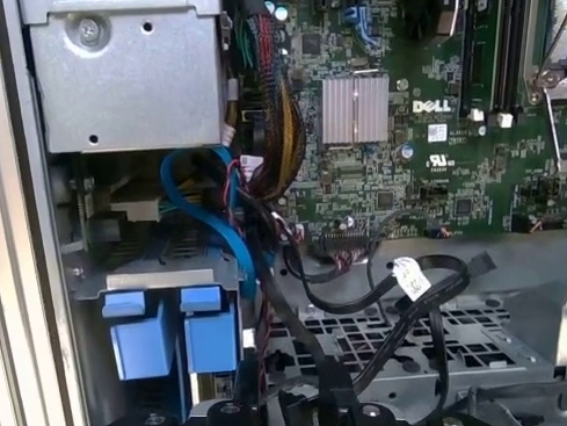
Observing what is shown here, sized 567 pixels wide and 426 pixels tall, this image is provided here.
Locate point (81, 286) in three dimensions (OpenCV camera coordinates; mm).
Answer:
(-84, 31, 185)

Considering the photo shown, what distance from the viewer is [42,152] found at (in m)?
0.16

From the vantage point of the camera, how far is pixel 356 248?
330 mm

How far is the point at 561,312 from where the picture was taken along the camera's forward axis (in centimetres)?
27.4

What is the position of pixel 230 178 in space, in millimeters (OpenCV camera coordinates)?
(-27, -17, 226)

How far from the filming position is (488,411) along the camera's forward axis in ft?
0.78

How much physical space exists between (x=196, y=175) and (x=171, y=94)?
95mm

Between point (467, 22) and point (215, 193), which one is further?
point (467, 22)

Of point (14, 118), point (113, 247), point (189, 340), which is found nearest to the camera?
point (14, 118)

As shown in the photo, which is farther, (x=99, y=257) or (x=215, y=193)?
(x=215, y=193)

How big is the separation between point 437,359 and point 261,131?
6.80 inches

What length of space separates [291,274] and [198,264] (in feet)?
0.49

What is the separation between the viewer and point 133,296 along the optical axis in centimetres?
18.3

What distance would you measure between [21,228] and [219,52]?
243 millimetres

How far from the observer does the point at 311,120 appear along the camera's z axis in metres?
0.31

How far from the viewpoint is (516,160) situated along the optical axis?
13.18 inches

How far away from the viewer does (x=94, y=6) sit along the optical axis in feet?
0.49

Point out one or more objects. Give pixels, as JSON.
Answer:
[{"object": "blue cable", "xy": [217, 219]}]
